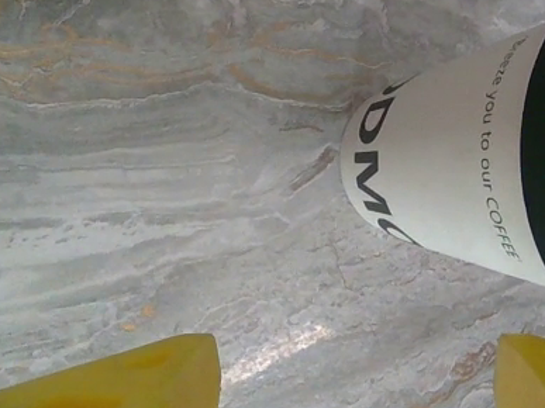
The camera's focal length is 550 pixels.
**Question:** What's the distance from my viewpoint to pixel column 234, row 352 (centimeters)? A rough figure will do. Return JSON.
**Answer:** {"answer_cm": 20}

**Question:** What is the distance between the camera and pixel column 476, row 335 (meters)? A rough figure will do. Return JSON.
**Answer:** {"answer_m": 0.25}

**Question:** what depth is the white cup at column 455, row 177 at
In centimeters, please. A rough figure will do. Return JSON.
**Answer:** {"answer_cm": 15}

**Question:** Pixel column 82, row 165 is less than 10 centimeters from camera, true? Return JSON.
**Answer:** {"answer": false}

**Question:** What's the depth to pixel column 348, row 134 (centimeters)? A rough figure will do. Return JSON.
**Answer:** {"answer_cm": 21}

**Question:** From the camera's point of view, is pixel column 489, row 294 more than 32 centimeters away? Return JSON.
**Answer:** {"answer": false}

